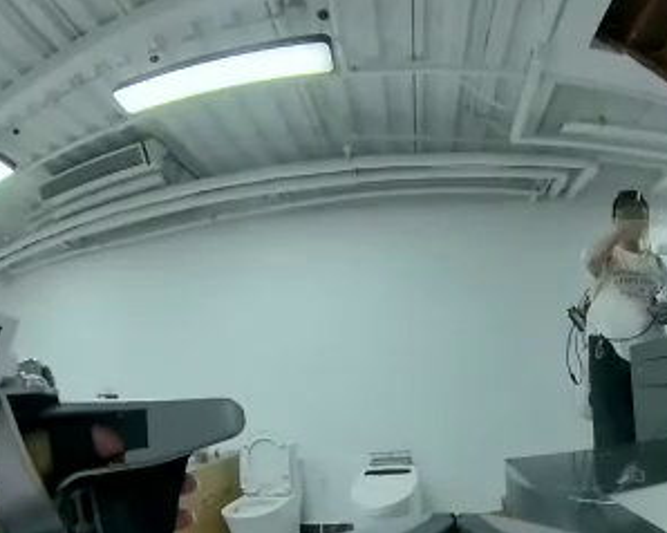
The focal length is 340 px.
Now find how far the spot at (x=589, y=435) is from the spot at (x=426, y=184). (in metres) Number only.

2.31

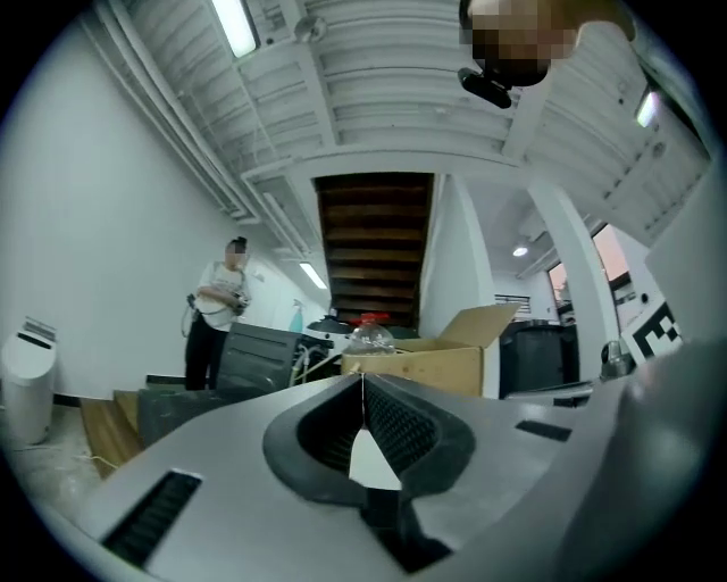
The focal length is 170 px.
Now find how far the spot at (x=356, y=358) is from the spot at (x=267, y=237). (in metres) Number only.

2.97

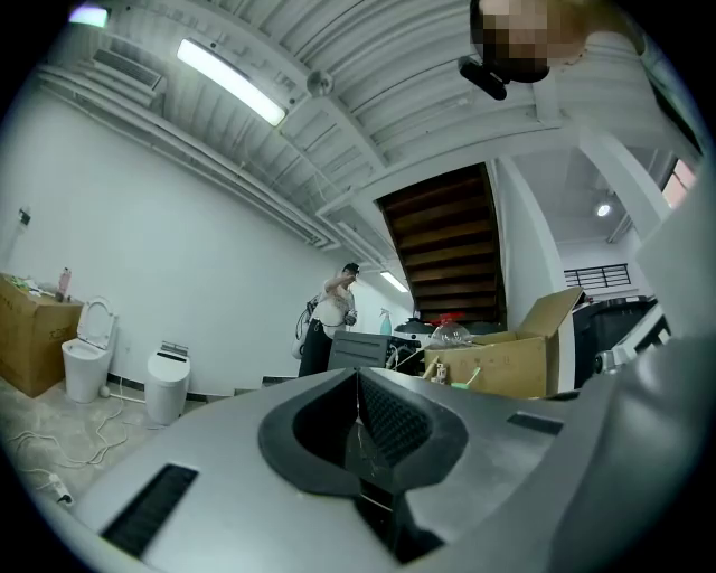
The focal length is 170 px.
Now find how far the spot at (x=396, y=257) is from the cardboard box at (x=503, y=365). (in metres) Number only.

3.00

